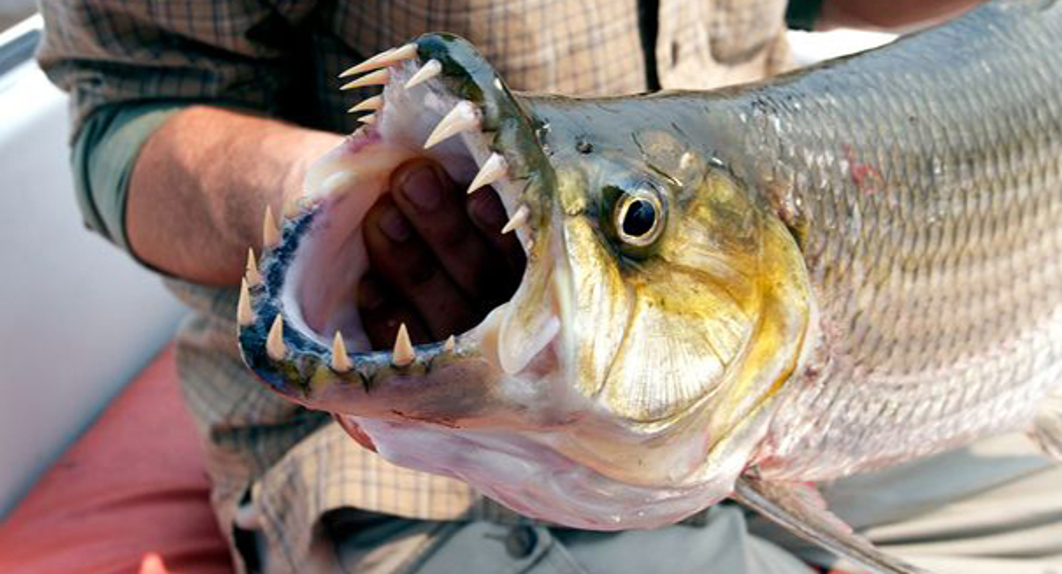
1. Please tell me the depth of the shirt sleeve at 113,162 as seen from the camera.
a. 1.028 m b. 0.472 m
a
